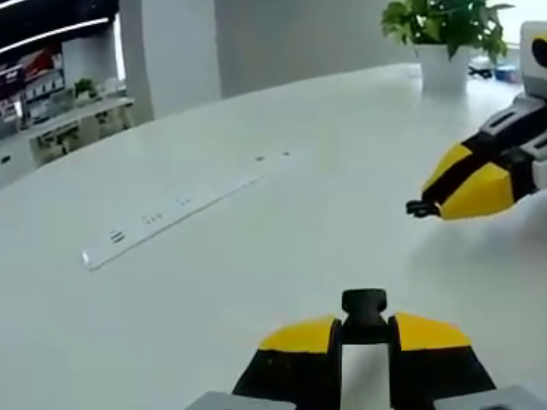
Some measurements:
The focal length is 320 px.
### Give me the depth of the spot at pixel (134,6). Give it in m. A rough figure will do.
roughly 1.98 m

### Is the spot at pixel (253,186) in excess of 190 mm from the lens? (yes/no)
yes

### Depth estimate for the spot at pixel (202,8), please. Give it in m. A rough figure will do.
roughly 2.26 m

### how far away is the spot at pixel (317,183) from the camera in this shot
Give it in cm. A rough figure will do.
roughly 31 cm

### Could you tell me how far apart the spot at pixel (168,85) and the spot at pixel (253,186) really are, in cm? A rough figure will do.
roughly 227 cm

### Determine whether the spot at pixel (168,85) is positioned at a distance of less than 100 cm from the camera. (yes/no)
no

